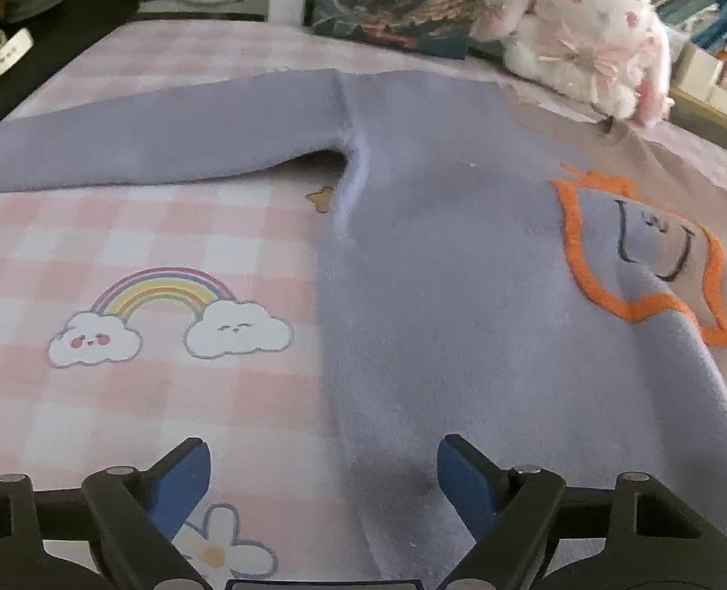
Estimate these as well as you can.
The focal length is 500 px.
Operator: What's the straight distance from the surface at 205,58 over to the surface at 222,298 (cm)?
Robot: Around 29.9 centimeters
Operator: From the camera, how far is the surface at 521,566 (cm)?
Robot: Around 6.3 centimeters
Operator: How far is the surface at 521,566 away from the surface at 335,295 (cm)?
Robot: Around 16.7 centimeters
